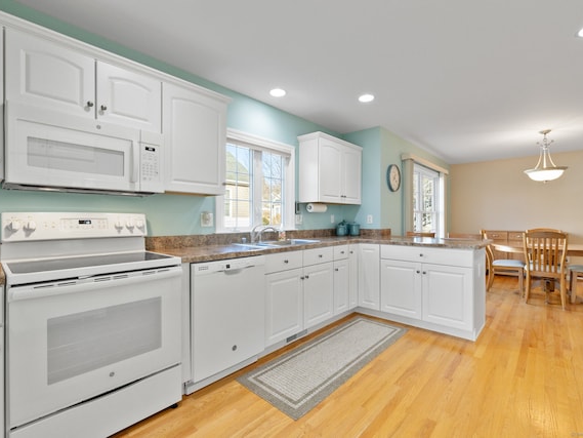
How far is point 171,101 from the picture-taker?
2070mm

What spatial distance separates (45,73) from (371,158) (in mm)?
3357

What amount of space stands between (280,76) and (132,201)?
5.17 ft

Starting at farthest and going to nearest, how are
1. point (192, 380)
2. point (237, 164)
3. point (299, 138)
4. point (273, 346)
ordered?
point (299, 138)
point (237, 164)
point (273, 346)
point (192, 380)

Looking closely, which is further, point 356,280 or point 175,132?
point 356,280

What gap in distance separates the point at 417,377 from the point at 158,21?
295 centimetres

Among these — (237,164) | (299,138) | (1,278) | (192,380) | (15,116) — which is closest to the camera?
(1,278)

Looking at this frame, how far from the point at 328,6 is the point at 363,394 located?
7.84 feet

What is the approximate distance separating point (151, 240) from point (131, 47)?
143cm

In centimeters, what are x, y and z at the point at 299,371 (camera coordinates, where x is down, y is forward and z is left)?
(111, 214, -6)

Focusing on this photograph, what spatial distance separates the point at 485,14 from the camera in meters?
1.76

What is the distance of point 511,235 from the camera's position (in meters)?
5.62

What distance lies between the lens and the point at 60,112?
1.62 m

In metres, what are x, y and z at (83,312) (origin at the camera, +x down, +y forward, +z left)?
(0.44, 1.43, 0.99)

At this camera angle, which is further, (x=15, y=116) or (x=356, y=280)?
(x=356, y=280)

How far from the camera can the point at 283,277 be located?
244cm

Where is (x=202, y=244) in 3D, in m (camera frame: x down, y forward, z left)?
(0.22, 2.54, 0.76)

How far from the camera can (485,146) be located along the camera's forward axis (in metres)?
4.88

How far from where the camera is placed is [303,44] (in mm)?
2098

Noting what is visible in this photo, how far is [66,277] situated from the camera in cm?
137

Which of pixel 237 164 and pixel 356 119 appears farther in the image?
pixel 356 119

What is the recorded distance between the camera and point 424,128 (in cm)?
401

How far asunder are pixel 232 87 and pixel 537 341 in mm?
3653
